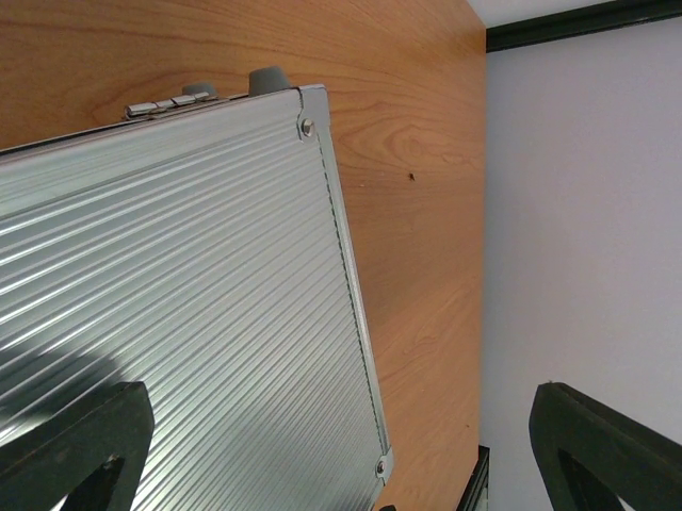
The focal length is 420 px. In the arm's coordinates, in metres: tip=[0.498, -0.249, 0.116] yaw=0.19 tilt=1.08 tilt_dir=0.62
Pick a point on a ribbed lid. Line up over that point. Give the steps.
Ribbed lid: at (181, 287)
Where the gripper would land: (206, 374)
Error right in the picture ≈ -0.007 m
Error up in the picture ≈ 0.026 m
Picture right, in the arm's axes = (cos(yaw), sin(yaw)) = (cos(0.19), sin(0.19)) = (0.982, 0.189)
Picture up, in the arm's axes = (-sin(yaw), cos(yaw)) = (-0.189, 0.982)
Move = error right * picture right + error up * picture up = -0.007 * (0.982, 0.189) + 0.026 * (-0.189, 0.982) = (-0.012, 0.024) m
New position = tip + move = (0.498, -0.249) + (-0.012, 0.024) = (0.486, -0.225) m
Distance to move = sqrt((-0.012)^2 + 0.024^2) = 0.027 m
Lined up before the move (within 0.02 m)? 0.027 >= 0.02, so no
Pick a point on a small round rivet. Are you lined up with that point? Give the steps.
Small round rivet: at (306, 128)
Where the gripper would land: (206, 374)
Error right in the picture ≈ 0.045 m
Error up in the picture ≈ 0.078 m
Picture right, in the arm's axes = (cos(yaw), sin(yaw)) = (cos(0.19), sin(0.19)) = (0.982, 0.189)
Picture up, in the arm's axes = (-sin(yaw), cos(yaw)) = (-0.189, 0.982)
Move = error right * picture right + error up * picture up = 0.045 * (0.982, 0.189) + 0.078 * (-0.189, 0.982) = (0.029, 0.085) m
New position = tip + move = (0.498, -0.249) + (0.029, 0.085) = (0.527, -0.164) m
Distance to move = sqrt(0.029^2 + 0.085^2) = 0.090 m
Lined up (within 0.02 m)? 0.090 >= 0.02, so no
